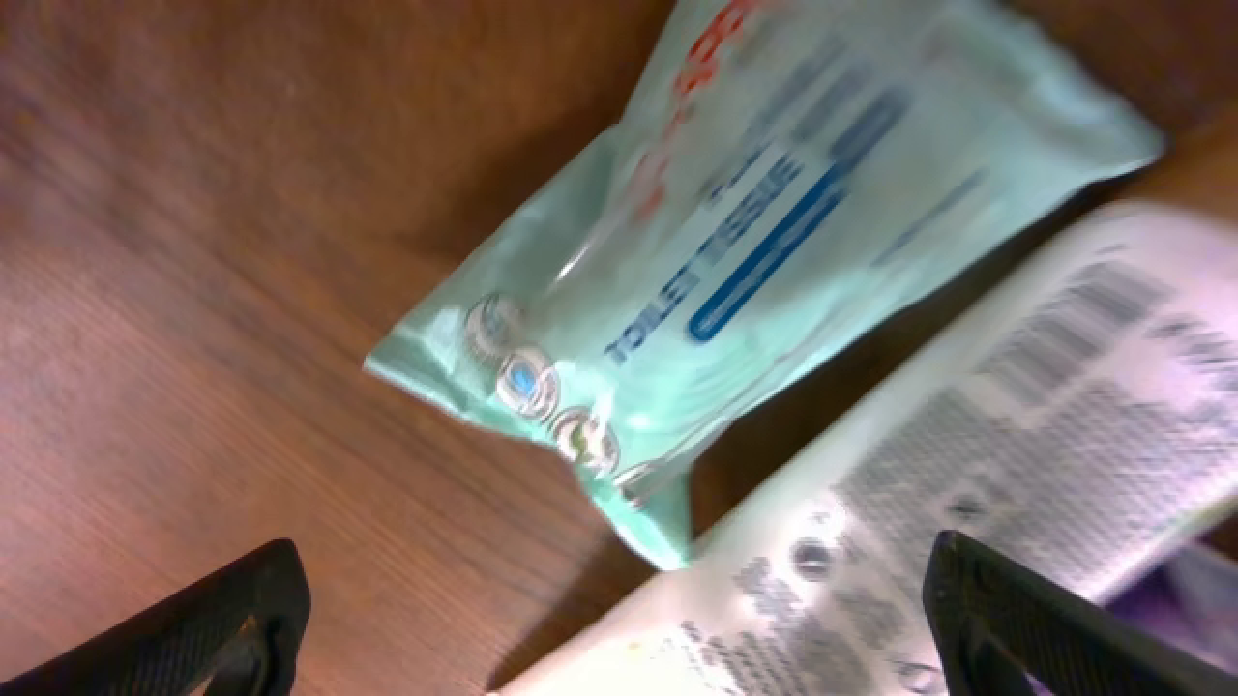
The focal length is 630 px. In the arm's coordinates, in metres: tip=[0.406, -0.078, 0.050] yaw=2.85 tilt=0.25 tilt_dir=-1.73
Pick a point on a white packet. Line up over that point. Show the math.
White packet: pixel (1041, 437)
Going straight down, the gripper lands at: (619, 510)
Gap right in the image ≈ 0.070 m
Gap up in the image ≈ 0.018 m
Image right, in the arm's axes = (cos(yaw), sin(yaw)) = (cos(2.85), sin(2.85)) = (-0.958, 0.287)
Image up, in the arm's axes = (-sin(yaw), cos(yaw)) = (-0.287, -0.958)
Move = gap right × image right + gap up × image up = 0.070 × (-0.958, 0.287) + 0.018 × (-0.287, -0.958) = (-0.072, 0.003) m
Goal = tip + move = (0.406, -0.078) + (-0.072, 0.003) = (0.334, -0.075) m
Distance to move = √((-0.072)² + 0.003²) = 0.072 m
Lined up to begin with (within 0.02 m)? 0.072 ≥ 0.02, so no
